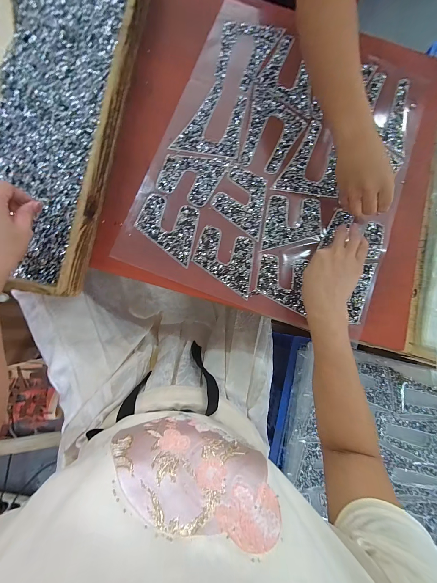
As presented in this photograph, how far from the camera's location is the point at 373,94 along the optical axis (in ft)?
1.445

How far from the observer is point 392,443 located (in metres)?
0.616

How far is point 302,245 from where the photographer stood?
413 mm

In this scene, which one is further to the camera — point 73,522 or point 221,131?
point 221,131

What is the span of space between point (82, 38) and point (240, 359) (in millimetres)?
664

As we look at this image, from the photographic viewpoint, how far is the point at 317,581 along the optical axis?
0.176 meters

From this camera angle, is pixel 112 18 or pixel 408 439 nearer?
pixel 112 18

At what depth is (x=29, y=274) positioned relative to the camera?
36.1 centimetres

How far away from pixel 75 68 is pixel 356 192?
1.679 ft

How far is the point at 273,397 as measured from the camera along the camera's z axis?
29.70 inches

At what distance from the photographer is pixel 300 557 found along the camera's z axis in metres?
0.186

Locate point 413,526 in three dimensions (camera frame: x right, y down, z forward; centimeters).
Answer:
(19.3, 23.2, 24.0)

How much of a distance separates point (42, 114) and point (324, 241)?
52.3 cm

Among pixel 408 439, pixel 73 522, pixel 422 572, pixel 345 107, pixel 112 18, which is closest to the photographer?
pixel 73 522

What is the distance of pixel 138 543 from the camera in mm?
171

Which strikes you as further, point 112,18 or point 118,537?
point 112,18

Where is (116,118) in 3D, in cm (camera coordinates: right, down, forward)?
(-17.0, -28.8, 38.6)

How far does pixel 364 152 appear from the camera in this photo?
32.8 centimetres

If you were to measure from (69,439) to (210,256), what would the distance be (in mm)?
404

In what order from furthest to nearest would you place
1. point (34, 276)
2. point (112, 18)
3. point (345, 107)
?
point (112, 18) → point (34, 276) → point (345, 107)

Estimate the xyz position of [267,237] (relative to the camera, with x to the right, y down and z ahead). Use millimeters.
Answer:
(84, -95, 409)

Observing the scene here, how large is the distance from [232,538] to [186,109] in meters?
0.576

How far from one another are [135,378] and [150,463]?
27.4 cm
